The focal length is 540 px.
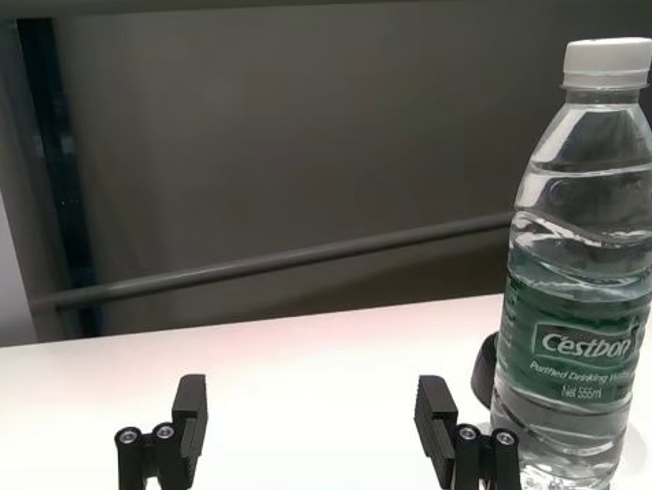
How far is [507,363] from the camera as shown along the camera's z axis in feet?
0.910

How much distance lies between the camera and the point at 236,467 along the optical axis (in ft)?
1.019

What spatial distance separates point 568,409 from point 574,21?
950 mm

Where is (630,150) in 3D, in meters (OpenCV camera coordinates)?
(0.123, -0.038, 0.226)

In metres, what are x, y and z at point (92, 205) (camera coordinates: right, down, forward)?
(-0.366, -0.063, 0.817)

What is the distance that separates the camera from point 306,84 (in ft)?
2.845

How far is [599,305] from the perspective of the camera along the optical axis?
0.784 ft

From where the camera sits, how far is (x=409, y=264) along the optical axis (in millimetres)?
1073

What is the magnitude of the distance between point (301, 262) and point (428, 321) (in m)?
0.299

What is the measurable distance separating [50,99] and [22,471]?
1.991ft

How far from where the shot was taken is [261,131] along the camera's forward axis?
865 millimetres

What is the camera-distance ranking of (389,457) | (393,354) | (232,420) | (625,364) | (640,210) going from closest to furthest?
(640,210), (625,364), (389,457), (232,420), (393,354)

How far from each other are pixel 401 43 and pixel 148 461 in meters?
0.876

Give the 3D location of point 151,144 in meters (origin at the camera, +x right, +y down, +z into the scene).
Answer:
(-0.270, -0.155, 0.814)

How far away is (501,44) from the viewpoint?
969mm

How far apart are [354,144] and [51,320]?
1.863 feet

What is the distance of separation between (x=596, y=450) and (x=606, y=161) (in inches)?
5.57

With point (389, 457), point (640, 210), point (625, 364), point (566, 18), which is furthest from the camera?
point (566, 18)

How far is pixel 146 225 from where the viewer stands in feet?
2.796

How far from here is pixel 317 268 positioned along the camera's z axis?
1.004 metres

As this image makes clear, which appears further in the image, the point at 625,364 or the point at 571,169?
the point at 625,364

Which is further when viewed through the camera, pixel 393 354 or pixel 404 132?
pixel 404 132

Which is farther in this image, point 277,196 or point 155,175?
point 277,196
